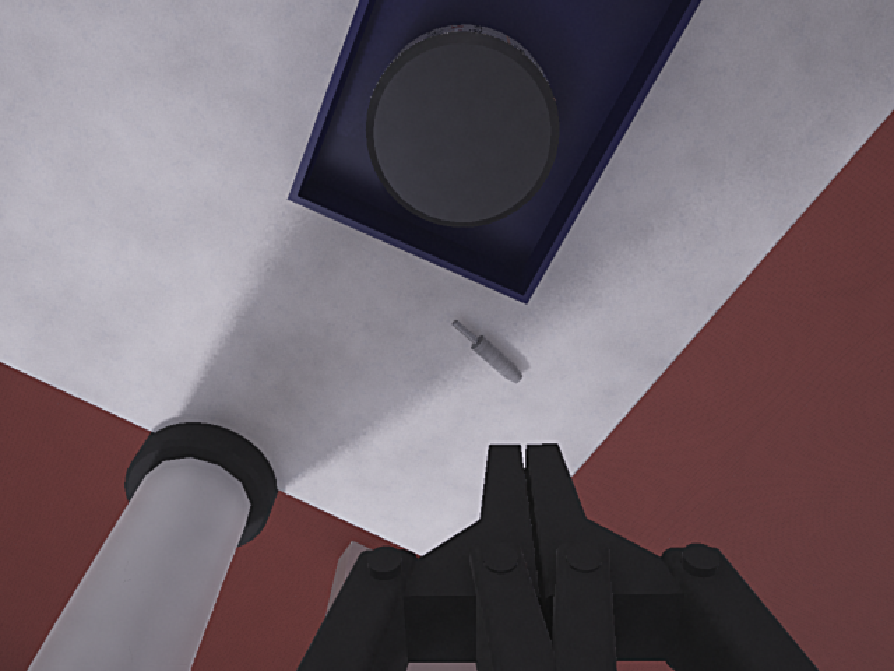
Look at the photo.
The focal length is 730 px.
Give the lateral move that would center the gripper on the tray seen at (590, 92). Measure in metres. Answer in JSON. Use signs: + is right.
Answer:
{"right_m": 0.051}
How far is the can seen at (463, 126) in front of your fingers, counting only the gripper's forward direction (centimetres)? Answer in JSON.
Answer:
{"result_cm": 22.3}
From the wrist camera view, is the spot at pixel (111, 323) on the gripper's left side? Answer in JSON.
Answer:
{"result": true}
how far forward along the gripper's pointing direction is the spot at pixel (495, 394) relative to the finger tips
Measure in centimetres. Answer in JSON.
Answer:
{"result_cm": 25.9}
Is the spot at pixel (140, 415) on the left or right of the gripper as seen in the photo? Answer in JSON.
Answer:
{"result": "left"}
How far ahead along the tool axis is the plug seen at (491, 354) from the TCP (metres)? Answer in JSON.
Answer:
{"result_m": 0.250}
